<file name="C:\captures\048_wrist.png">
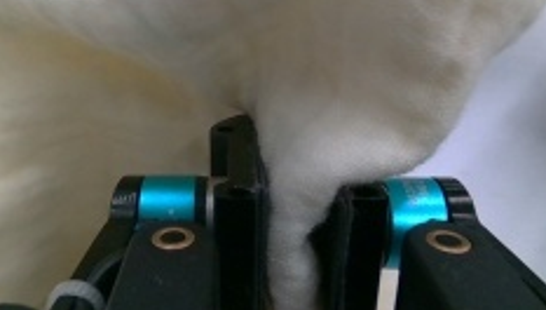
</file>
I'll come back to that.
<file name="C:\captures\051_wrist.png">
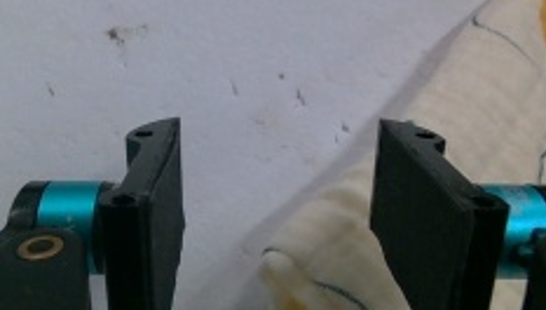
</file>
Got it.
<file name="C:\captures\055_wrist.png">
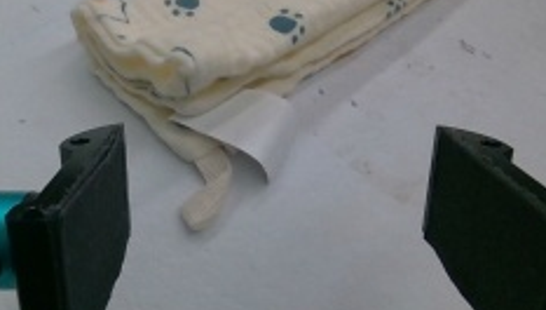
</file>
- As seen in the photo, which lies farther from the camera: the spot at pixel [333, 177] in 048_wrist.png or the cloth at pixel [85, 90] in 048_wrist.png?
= cloth at pixel [85, 90] in 048_wrist.png
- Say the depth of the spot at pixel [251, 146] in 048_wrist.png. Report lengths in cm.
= 9.2
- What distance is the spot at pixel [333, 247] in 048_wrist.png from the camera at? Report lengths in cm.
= 8.6
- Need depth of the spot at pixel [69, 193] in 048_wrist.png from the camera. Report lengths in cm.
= 11.7
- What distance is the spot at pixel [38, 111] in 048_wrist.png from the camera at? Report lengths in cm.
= 11.7
